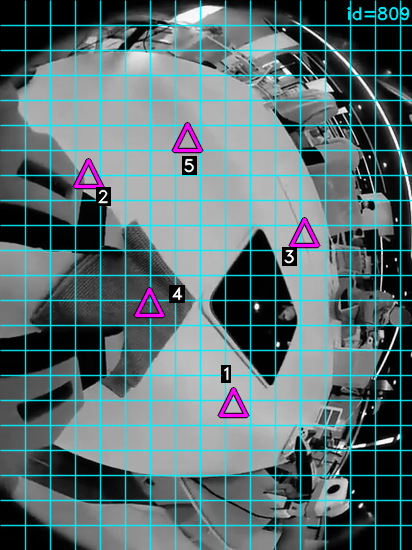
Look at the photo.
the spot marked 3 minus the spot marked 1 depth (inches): 9.2
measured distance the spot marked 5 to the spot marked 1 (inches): 14.6
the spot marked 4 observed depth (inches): 5.2
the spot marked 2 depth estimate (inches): 4.4
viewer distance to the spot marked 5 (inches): 7.3
